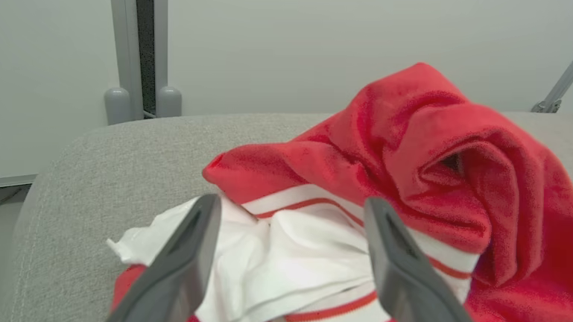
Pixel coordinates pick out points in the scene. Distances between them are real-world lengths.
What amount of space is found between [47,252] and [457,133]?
0.825ft

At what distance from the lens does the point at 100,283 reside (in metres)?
0.211

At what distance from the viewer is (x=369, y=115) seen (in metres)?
0.158

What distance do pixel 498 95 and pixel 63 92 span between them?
38.93 inches

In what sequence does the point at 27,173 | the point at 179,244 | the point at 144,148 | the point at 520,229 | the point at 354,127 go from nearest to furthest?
1. the point at 179,244
2. the point at 520,229
3. the point at 354,127
4. the point at 144,148
5. the point at 27,173

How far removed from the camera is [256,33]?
0.611m

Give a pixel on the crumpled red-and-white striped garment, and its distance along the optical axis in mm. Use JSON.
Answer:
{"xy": [492, 182], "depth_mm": 125}

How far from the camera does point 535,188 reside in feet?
0.401

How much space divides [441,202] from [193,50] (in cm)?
53.9

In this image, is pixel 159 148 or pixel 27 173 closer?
pixel 159 148

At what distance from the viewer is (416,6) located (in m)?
0.682

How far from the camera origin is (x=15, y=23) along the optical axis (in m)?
0.479

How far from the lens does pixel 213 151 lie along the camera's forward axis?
1.053 ft

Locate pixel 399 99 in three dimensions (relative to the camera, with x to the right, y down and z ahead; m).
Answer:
(0.044, -0.024, 0.145)

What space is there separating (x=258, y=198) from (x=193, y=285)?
127 mm

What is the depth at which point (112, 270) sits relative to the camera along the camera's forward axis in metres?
0.218

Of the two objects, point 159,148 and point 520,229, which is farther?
point 159,148

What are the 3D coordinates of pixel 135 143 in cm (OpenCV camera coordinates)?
(-13.2, -1.5, 32.2)
